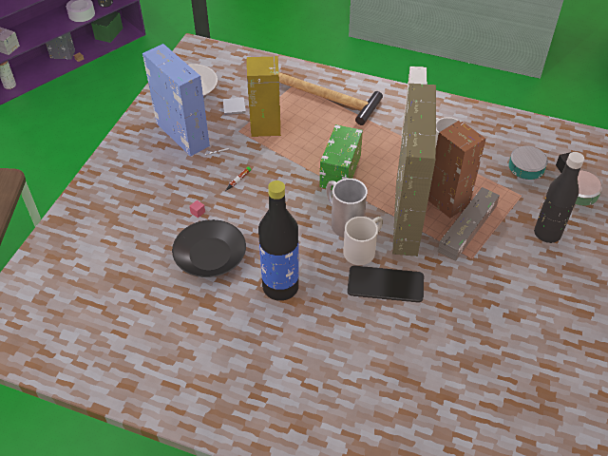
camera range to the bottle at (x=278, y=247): 1.43 meters.
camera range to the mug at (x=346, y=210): 1.60 meters.
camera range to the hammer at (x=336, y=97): 1.94 meters.
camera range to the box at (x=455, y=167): 1.60 meters.
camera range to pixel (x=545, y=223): 1.62 meters.
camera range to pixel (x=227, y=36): 3.60 meters.
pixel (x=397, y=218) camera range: 1.55 meters.
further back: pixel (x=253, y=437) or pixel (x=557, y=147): Pixel (x=557, y=147).
